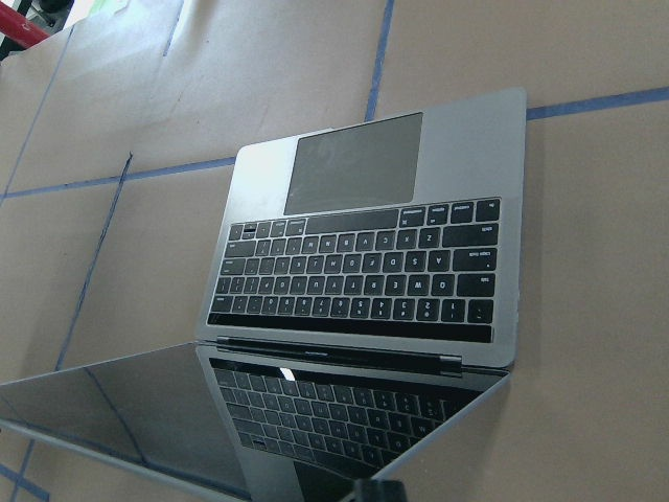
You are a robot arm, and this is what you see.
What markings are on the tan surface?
Blue lines
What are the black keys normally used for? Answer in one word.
Typing
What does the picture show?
An open silver laptop with black keys sits on a tan surface marked with blue lines, its dark screen reflecting the keyboard.
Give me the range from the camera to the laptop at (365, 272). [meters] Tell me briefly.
0.389 meters from the camera.
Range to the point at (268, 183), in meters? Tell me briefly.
It's roughly 0.491 meters from the lens.
